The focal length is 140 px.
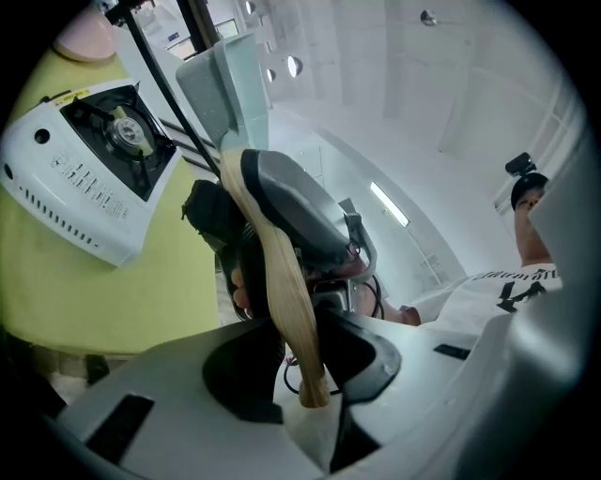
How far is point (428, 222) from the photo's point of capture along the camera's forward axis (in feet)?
3.423

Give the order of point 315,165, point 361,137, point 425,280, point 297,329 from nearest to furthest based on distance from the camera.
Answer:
point 297,329
point 361,137
point 425,280
point 315,165

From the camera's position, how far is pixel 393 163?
1.440 m

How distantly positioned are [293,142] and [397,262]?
3716 millimetres

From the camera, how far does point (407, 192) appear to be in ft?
3.949

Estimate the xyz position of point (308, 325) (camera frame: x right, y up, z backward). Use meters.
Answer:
(0.005, -0.055, -0.081)

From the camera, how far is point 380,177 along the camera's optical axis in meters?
1.470

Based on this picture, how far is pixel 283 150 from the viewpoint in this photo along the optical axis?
3045mm

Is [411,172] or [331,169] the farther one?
[331,169]

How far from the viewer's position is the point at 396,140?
1.709 metres

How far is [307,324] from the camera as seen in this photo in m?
0.081

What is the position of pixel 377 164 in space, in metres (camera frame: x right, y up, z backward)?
(0.913, 0.906, -1.473)

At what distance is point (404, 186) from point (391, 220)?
1.990m

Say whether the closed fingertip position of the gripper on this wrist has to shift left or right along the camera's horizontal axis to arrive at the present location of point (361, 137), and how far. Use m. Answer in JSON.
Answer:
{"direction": "right", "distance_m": 0.935}

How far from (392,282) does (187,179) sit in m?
3.574

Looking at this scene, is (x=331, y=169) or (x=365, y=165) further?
(x=331, y=169)

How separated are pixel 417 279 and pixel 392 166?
8.649ft

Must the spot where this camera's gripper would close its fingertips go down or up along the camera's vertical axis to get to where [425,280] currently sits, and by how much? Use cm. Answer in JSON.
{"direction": "down", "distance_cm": 87.5}

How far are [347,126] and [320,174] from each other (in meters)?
2.007

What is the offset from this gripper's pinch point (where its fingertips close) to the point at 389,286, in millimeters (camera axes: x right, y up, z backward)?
(1924, -986, -2630)

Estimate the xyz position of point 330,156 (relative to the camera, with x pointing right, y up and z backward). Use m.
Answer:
(0.790, 2.295, -3.522)

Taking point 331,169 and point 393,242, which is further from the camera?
point 331,169

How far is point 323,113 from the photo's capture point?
2.711 metres

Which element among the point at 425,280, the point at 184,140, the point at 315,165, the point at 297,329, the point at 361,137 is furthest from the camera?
the point at 315,165

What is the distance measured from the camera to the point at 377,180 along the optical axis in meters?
1.562

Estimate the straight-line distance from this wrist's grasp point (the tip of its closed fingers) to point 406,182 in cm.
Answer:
175.3

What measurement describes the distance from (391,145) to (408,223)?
4.686 ft
